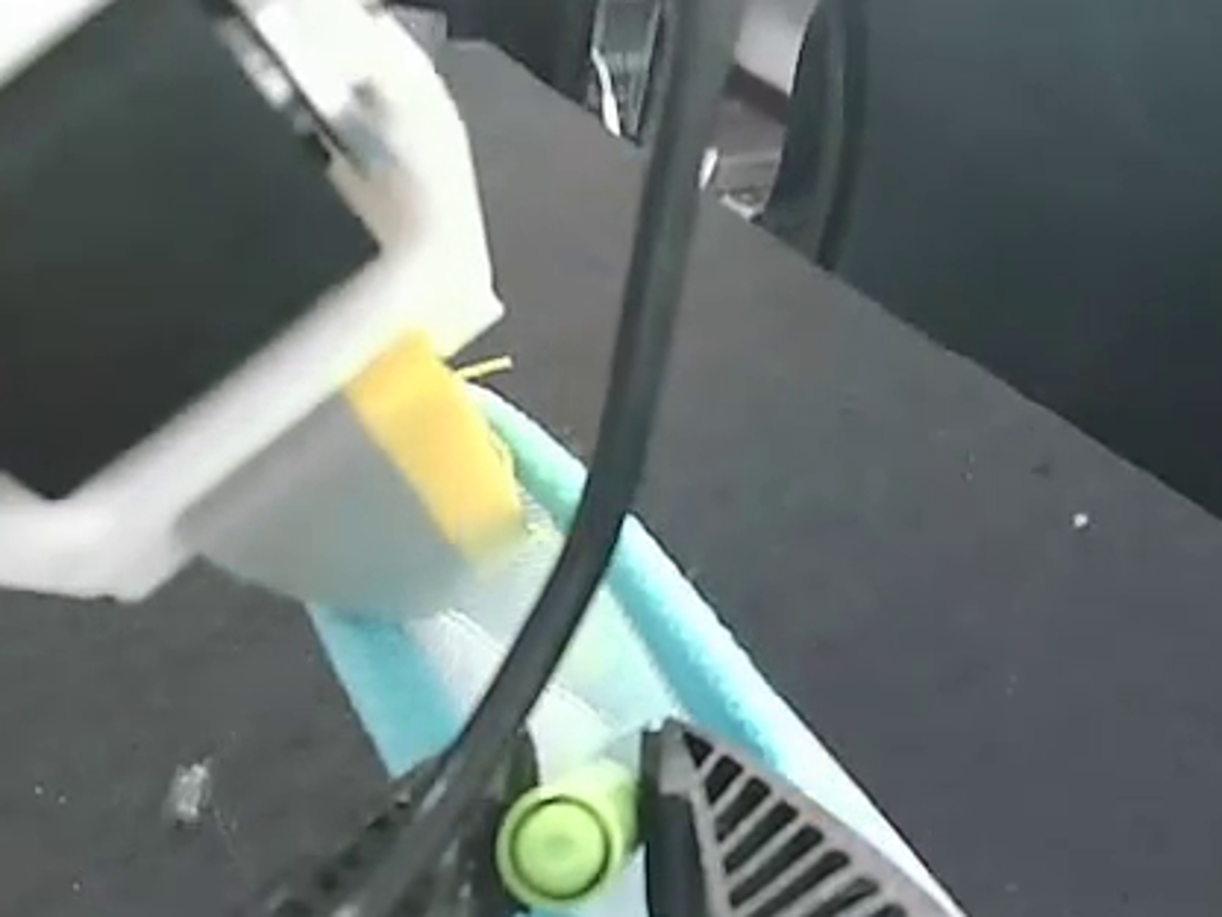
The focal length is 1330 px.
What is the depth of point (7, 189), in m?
0.079
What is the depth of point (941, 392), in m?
0.520
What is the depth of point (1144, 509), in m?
0.483
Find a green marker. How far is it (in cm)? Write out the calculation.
Position in the image: (559, 847)
Edge pixels: (501, 876), (634, 802)
Span in the image = √((634 − 501)² + (876 − 802)²) = 152 px
Physical span ≈ 1.4 cm
Depth = focal length × physical span ÷ span in the image = 1330 × 1.4 ÷ 152 = 12.2 cm
